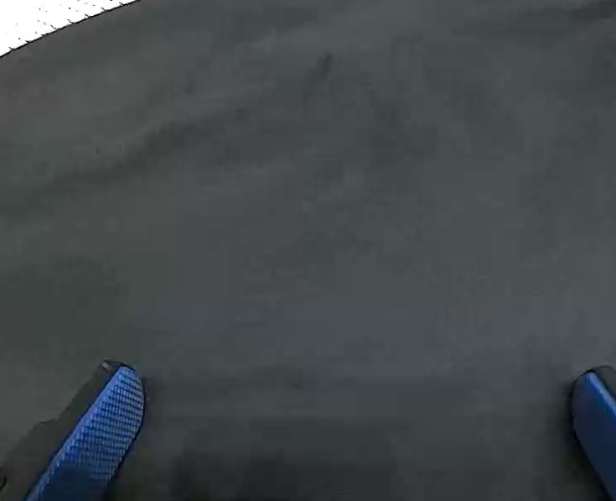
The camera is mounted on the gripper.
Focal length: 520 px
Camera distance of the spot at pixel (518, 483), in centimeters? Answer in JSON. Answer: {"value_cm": 10.8}
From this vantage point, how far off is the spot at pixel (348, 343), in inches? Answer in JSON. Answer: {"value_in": 5.3}
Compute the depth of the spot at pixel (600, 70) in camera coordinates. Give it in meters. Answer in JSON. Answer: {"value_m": 0.176}
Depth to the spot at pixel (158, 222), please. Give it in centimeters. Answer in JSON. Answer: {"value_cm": 16.3}
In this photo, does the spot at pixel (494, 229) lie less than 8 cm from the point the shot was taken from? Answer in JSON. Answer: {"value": false}
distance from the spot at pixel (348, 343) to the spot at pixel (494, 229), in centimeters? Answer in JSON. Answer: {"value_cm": 5.5}
